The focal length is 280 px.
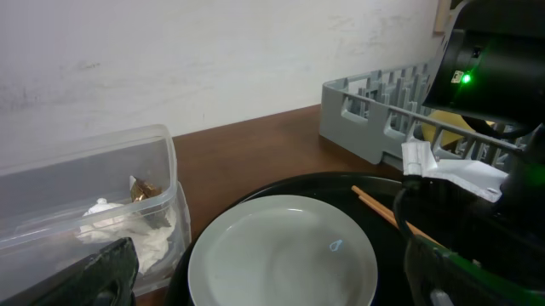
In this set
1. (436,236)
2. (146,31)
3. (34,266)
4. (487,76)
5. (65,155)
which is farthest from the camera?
(146,31)

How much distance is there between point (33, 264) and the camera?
223 millimetres

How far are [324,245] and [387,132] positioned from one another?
21.1 cm

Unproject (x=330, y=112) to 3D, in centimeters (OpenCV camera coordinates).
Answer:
(10.9, -7.8, 52.3)

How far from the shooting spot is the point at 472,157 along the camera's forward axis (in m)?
0.336

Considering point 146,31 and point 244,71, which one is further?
point 244,71

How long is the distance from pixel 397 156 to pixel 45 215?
51.1cm

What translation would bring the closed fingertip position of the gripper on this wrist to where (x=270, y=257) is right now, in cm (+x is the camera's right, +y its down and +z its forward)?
(-0.2, 8.0, 20.7)

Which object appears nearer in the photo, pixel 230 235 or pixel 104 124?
pixel 230 235

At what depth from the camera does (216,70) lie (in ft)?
1.924

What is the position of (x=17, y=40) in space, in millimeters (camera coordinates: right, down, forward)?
(-409, -182, 439)

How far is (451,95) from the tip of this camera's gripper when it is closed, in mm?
151

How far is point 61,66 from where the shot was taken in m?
0.476

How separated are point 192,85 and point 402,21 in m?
0.576

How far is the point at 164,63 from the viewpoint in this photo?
21.25 inches

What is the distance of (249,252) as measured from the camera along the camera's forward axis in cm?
31.0

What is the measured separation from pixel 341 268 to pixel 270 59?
0.483m

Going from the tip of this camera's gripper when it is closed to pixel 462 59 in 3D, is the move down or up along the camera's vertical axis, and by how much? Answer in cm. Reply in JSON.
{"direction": "up", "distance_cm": 8.9}

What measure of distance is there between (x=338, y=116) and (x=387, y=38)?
1.257 ft

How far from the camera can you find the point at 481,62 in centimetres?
15.7

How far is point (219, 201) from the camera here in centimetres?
40.2

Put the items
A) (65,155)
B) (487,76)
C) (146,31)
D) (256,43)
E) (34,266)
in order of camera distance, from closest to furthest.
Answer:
(487,76)
(34,266)
(65,155)
(146,31)
(256,43)

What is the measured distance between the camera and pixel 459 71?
163 mm

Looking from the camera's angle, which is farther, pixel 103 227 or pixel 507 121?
pixel 103 227

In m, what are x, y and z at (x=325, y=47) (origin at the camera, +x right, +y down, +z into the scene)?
(0.128, -0.260, 0.670)

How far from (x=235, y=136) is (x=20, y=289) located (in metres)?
0.411

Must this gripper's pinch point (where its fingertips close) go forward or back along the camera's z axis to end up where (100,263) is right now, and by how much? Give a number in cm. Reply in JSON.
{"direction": "back", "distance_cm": 2.0}
